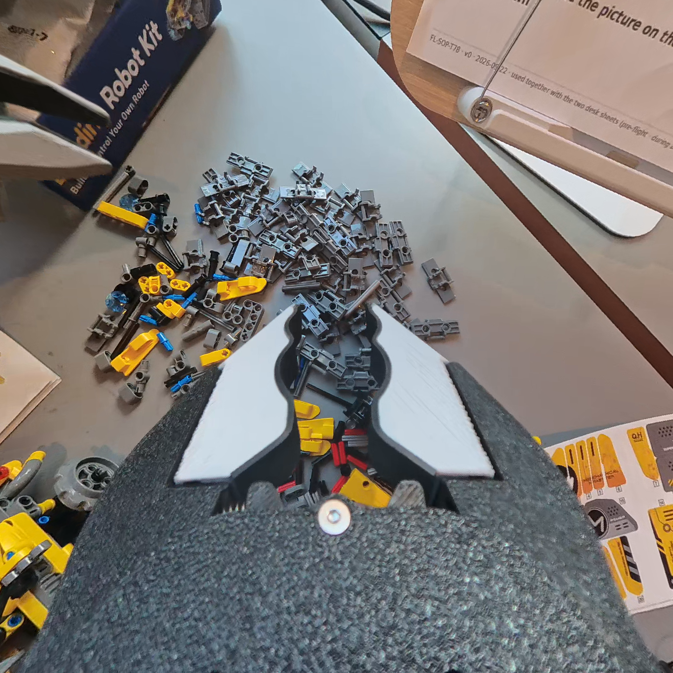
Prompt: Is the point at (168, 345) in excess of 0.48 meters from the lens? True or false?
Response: false

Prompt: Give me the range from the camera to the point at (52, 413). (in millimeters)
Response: About 208 millimeters.

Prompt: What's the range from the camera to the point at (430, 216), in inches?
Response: The point at (430, 216) sits about 9.6 inches away.

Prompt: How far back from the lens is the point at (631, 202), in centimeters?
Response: The point at (631, 202) sits about 24.8 centimeters away.

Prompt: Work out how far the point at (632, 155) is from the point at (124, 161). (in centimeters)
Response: Best guess: 36.5 centimeters.

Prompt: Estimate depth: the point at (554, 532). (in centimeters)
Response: 5.3 centimeters or so.

